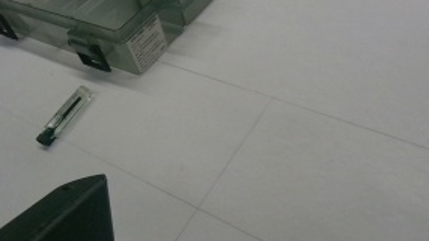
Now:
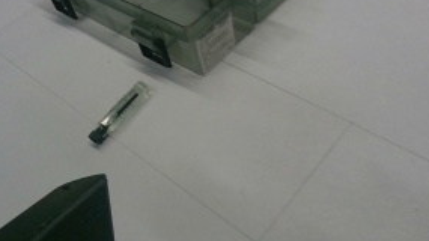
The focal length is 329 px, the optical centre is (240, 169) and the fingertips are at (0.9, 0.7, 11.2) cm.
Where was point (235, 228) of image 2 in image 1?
[178, 198]
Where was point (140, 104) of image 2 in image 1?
[84, 107]
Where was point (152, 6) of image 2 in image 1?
[85, 17]
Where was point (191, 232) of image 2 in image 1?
[139, 208]
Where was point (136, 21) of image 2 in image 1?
[71, 32]
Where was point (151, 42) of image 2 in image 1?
[87, 49]
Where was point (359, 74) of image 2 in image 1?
[278, 58]
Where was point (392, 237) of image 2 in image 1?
[312, 185]
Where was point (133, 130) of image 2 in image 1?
[79, 130]
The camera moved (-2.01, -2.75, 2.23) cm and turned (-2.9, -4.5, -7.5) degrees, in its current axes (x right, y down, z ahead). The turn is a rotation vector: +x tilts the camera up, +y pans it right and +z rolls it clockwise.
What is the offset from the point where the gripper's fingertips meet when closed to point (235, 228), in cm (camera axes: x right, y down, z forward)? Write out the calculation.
Match in image 1: (178, 198)
Lens distortion: small
Without the rotation = (178, 198) rotated by (2.9, 4.5, 7.5) degrees = (202, 175)
Disparity in y = 175 − 228 = -53 px
Pixels from centre = 175 − 169 = 6 px
Depth = (focal length × move down − pixels from centre × move ahead) / disparity = (329 × (-2.75) − 6 × 2.23) / (-53) = (-904.75 − 13.38) / (-53) = -918.13 / (-53) = 17.3 cm
Right of the camera = (x − centre x) × depth / focal length = (235 − 240) × 17.3 / 329 = -0.3 cm
Down from the camera = (y − centre y) × depth / focal length = (228 − 169) × 17.3 / 329 = 3.1 cm
Offset = (right, down, depth) − fingertips = (-0.3, 3.1, 17.3) − (0.9, 0.7, 11.2) = (-1.2, 2.4, 6.1) cm
Between the fingers? no
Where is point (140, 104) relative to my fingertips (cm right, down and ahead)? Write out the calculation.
Match in image 1: (84, 107)
Lens distortion: small
Without the rotation = (84, 107) rotated by (2.9, 4.5, 7.5) degrees = (123, 74)
Disparity in y = 74 − 104 = -30 px
Pixels from centre = 74 − 169 = -95 px
Depth = (focal length × move down − pixels from centre × move ahead) / disparity = (329 × (-2.75) − (-95) × 2.23) / (-30) = (-904.75 − (-211.85)) / (-30) = -692.9 / (-30) = 23.1 cm
Right of the camera = (x − centre x) × depth / focal length = (140 − 240) × 23.1 / 329 = -7.0 cm
Down from the camera = (y − centre y) × depth / focal length = (104 − 169) × 23.1 / 329 = -4.6 cm
Offset = (right, down, depth) − fingertips = (-7.0, -4.6, 23.1) − (0.9, 0.7, 11.2) = (-7.9, -5.3, 11.9) cm
Between the fingers? no
